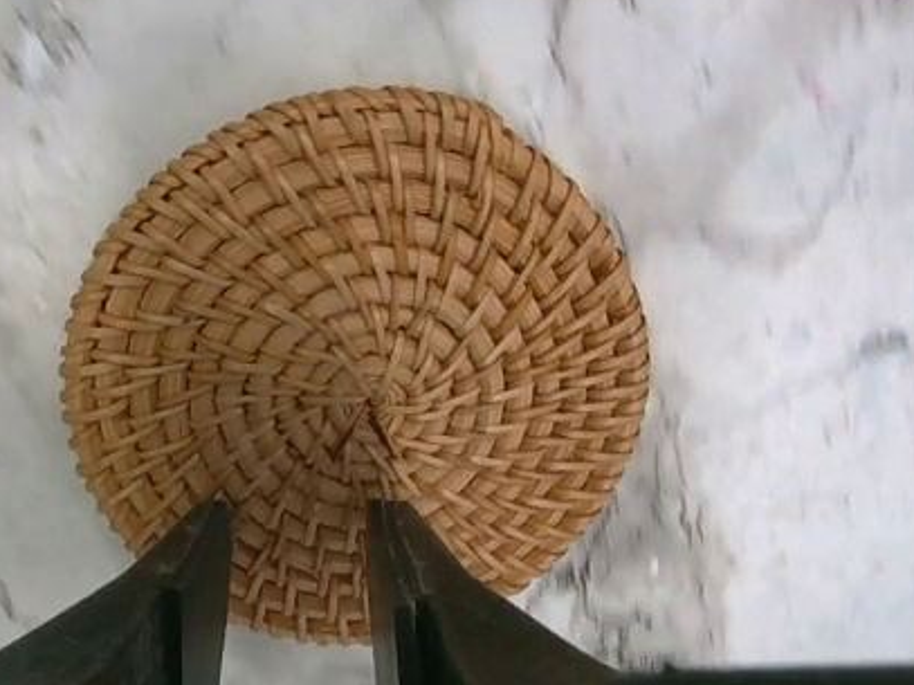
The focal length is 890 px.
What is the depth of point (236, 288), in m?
0.14
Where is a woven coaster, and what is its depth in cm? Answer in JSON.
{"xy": [362, 299], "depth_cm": 14.0}
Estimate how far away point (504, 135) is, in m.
0.14
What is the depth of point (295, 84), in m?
0.13
